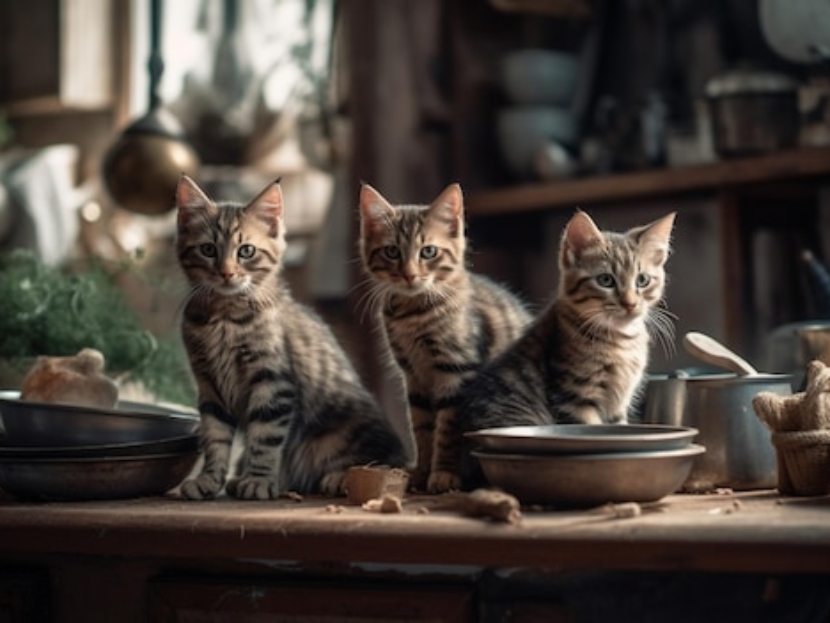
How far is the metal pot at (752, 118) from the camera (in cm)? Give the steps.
Opposite edges: (709, 113), (799, 113)
Real span ~ 20.3 cm
Apparent span = 799 - 709 = 90 px
Focal length ~ 1340 px
Depth = focal length * real span / apparent span = 1340 * 20.3 / 90 = 302.2 cm
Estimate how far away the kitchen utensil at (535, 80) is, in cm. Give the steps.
Opposite edges: (501, 75), (578, 75)
Real span ~ 21.6 cm
Apparent span = 578 - 501 = 77 px
Depth = focal length * real span / apparent span = 1340 * 21.6 / 77 = 375.9 cm
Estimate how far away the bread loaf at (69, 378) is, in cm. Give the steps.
Opposite edges: (21, 385), (118, 394)
Real span ~ 17.2 cm
Apparent span = sqrt((118 - 21)**2 + (394 - 385)**2) = 97 px
Depth = focal length * real span / apparent span = 1340 * 17.2 / 97 = 237.6 cm
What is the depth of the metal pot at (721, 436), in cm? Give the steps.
Opposite edges: (643, 391), (792, 391)
Real span ~ 24.3 cm
Apparent span = 792 - 643 = 149 px
Depth = focal length * real span / apparent span = 1340 * 24.3 / 149 = 218.5 cm
